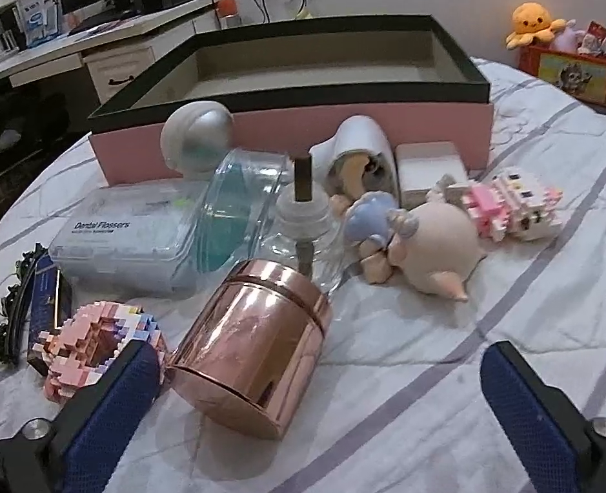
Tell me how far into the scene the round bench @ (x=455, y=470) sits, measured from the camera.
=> I'd estimate 11.2 centimetres.
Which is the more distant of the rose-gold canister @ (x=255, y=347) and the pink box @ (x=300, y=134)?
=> The pink box is further.
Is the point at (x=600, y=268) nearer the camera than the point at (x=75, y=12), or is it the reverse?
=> That's the point at (x=600, y=268).
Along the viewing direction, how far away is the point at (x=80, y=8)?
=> Depth: 135.9 centimetres.
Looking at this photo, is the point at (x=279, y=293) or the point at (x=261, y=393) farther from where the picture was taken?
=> The farther one is the point at (x=279, y=293).
